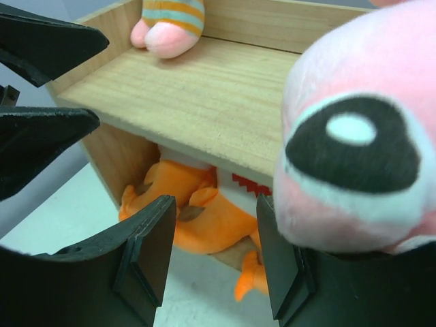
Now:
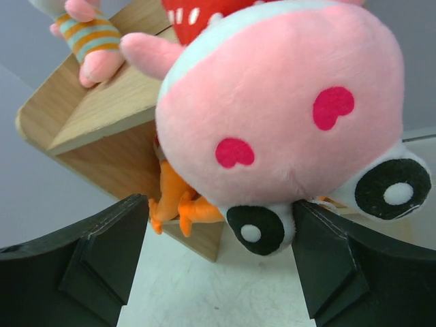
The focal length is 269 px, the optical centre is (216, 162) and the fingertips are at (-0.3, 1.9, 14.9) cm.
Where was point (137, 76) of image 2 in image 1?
[210, 89]
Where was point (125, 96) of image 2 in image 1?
[188, 107]
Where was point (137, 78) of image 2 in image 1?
[208, 91]
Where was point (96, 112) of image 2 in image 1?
[141, 95]
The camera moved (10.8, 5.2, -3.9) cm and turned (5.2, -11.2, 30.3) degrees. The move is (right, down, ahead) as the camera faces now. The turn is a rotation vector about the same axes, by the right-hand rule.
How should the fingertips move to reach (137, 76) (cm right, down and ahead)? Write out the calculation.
Match in image 1: (210, 89)
Lens distortion: small
Without the rotation = (210, 89) rotated by (-5.2, 11.2, -30.3) degrees = (231, 113)
Disparity in x = 231 − 137 = 94 px
Pixels from centre = 231 − 216 = 15 px
Depth = (focal length × move right − pixels from centre × move ahead) ÷ disparity = (269 × 10.8 − 15 × (-3.9)) ÷ 94 = (2905.2 − (-58.5)) ÷ 94 = 2963.7 ÷ 94 = 31.5 cm
Right of the camera = (x − centre x) × depth ÷ focal length = (137 − 216) × 31.5 ÷ 269 = -9.3 cm
Down from the camera = (y − centre y) × depth ÷ focal length = (76 − 162) × 31.5 ÷ 269 = -10.1 cm
Offset = (right, down, depth) − fingertips = (-9.3, -10.1, 31.5) − (-0.3, 1.9, 14.9) = (-9.0, -12.0, 16.6) cm
If I closed now, would that point be between the fingertips? no
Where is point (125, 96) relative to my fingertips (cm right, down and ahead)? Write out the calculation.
Match in image 1: (188, 107)
Lens distortion: small
Without the rotation = (188, 107) rotated by (-5.2, 11.2, -30.3) degrees = (221, 139)
Disparity in x = 221 − 125 = 96 px
Pixels from centre = 221 − 216 = 5 px
Depth = (focal length × move right − pixels from centre × move ahead) ÷ disparity = (269 × 10.8 − 5 × (-3.9)) ÷ 96 = (2905.2 − (-19.5)) ÷ 96 = 2924.7 ÷ 96 = 30.5 cm
Right of the camera = (x − centre x) × depth ÷ focal length = (125 − 216) × 30.5 ÷ 269 = -10.3 cm
Down from the camera = (y − centre y) × depth ÷ focal length = (96 − 162) × 30.5 ÷ 269 = -7.5 cm
Offset = (right, down, depth) − fingertips = (-10.3, -7.5, 30.5) − (-0.3, 1.9, 14.9) = (-10.0, -9.4, 15.6) cm
If I closed now, would that point be between the fingertips? no
